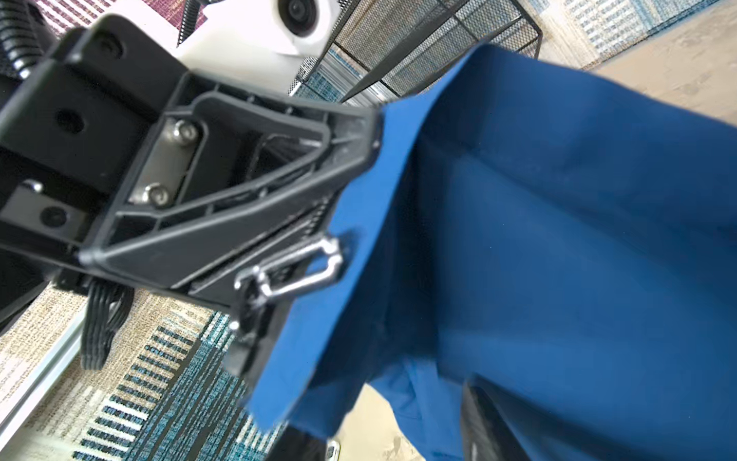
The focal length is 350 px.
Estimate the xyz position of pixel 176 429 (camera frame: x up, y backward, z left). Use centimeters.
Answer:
(-29.9, -60.1, 30.5)

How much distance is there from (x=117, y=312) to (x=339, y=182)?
0.13m

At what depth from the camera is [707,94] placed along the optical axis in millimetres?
326

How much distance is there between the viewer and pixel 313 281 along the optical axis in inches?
2.88

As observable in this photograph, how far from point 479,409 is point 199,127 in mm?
113

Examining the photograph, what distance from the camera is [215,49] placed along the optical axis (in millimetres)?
151

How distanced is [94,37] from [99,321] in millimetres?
101

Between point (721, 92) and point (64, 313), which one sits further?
point (64, 313)

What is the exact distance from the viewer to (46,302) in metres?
0.55

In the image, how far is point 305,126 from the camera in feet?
0.31

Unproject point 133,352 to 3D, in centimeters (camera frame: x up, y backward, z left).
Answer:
(-17.8, -58.8, 36.6)

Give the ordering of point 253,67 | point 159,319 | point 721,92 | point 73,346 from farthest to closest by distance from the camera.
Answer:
point 159,319, point 73,346, point 721,92, point 253,67

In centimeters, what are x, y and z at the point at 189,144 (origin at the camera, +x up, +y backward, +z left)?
(2.6, -11.6, 5.7)

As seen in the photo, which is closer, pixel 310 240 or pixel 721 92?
pixel 310 240

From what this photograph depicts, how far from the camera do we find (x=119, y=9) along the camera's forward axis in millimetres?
633

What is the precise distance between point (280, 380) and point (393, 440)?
45.7 cm

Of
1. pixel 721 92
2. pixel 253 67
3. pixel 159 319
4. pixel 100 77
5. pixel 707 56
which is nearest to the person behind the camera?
pixel 100 77

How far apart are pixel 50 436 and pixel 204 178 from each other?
637 mm

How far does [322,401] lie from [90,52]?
4.34 inches

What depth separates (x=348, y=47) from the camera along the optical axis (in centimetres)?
73.7

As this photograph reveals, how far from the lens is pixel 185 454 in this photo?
1.973 feet

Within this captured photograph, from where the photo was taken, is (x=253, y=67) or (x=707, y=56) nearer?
(x=253, y=67)

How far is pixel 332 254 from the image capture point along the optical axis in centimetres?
7.4
